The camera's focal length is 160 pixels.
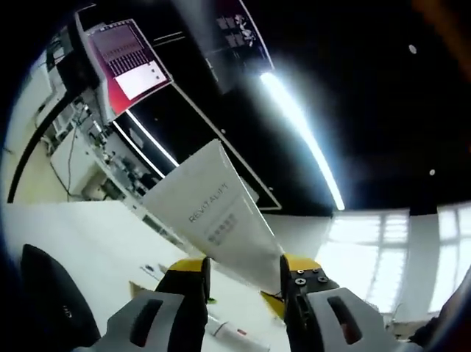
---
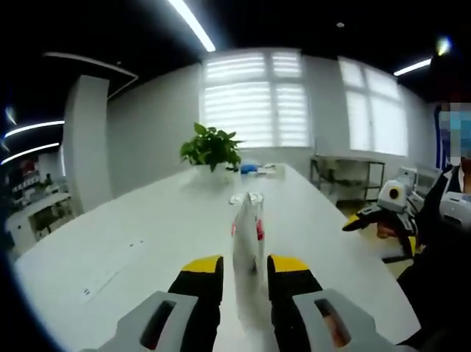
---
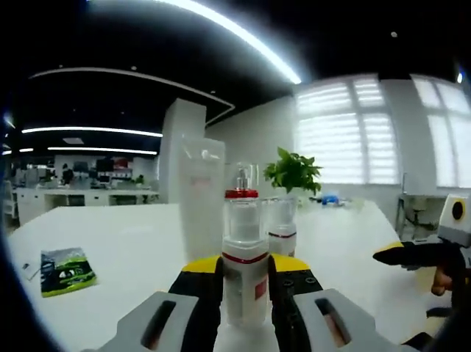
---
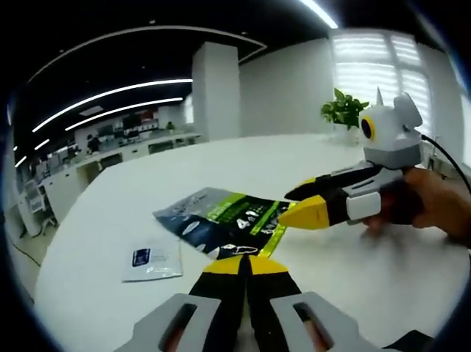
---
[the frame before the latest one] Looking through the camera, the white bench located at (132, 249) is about 0.24m away.
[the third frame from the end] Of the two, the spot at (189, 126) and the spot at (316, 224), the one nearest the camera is the spot at (316, 224).
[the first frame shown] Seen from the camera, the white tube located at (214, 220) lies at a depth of 0.09m.
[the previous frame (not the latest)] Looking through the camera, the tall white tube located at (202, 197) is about 0.15m away.
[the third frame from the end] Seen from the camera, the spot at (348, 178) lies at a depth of 2.04m.
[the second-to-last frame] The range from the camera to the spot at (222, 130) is 3.60m.
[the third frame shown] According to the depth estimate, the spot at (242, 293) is 0.09m from the camera.
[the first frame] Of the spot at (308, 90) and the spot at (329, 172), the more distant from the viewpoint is the spot at (329, 172).
